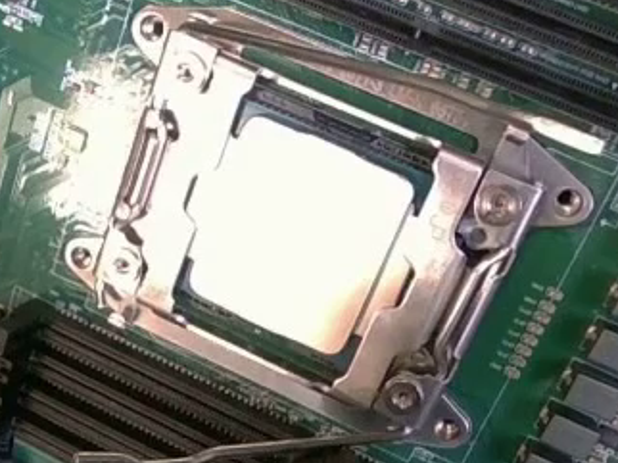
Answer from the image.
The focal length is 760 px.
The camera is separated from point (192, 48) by 15.8 cm.
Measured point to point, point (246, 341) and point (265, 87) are 5.7 cm apart.
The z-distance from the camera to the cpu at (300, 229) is 15.9 cm.
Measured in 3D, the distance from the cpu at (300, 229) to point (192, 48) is 4.4 cm.
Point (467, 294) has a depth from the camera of 15.7 cm.
